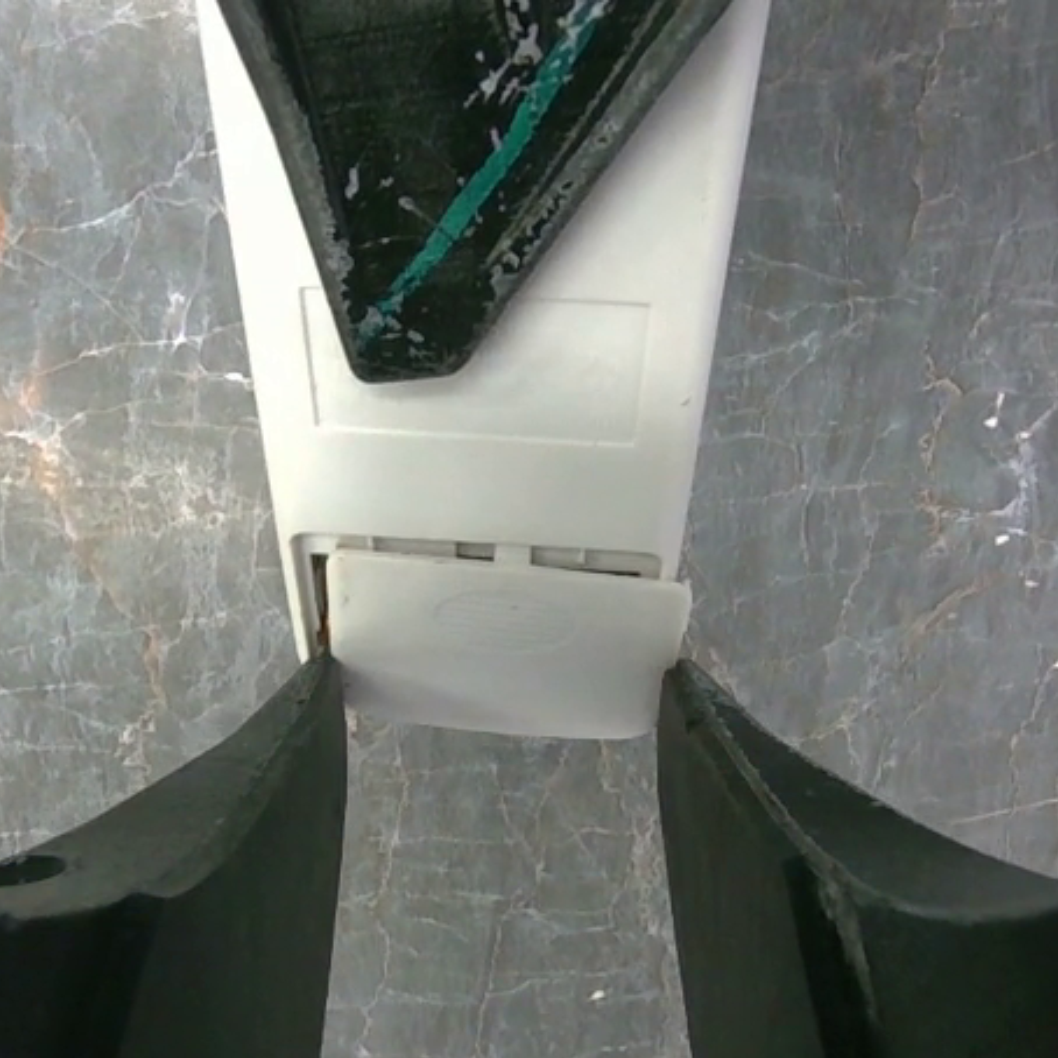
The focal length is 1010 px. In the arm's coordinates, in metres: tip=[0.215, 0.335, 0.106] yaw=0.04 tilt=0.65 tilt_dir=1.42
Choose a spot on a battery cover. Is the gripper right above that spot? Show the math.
Battery cover: pixel (509, 653)
Where the gripper would land: (506, 675)
Gap right in the image ~ -0.001 m
Gap up in the image ~ 0.006 m
Image right, in the arm's axes = (cos(yaw), sin(yaw)) = (cos(0.04), sin(0.04)) = (0.999, 0.040)
Image up, in the arm's axes = (-sin(yaw), cos(yaw)) = (-0.040, 0.999)
Move = gap right * image right + gap up * image up = -0.001 * (0.999, 0.040) + 0.006 * (-0.040, 0.999) = (-0.001, 0.006) m
New position = tip + move = (0.215, 0.335) + (-0.001, 0.006) = (0.214, 0.341) m
Distance to move = sqrt((-0.001)**2 + 0.006**2) = 0.006 m
Lined up (within 0.02 m)? 0.006 < 0.02, so yes
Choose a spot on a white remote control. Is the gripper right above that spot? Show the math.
White remote control: pixel (490, 397)
Where the gripper would land: (506, 675)
Gap right in the image ~ -0.005 m
Gap up in the image ~ 0.042 m
Image right, in the arm's axes = (cos(yaw), sin(yaw)) = (cos(0.04), sin(0.04)) = (0.999, 0.040)
Image up, in the arm's axes = (-sin(yaw), cos(yaw)) = (-0.040, 0.999)
Move = gap right * image right + gap up * image up = -0.005 * (0.999, 0.040) + 0.042 * (-0.040, 0.999) = (-0.007, 0.042) m
New position = tip + move = (0.215, 0.335) + (-0.007, 0.042) = (0.208, 0.377) m
Distance to move = sqrt((-0.007)**2 + 0.042**2) = 0.043 m
Lined up (within 0.02 m)? 0.043 >= 0.02, so no
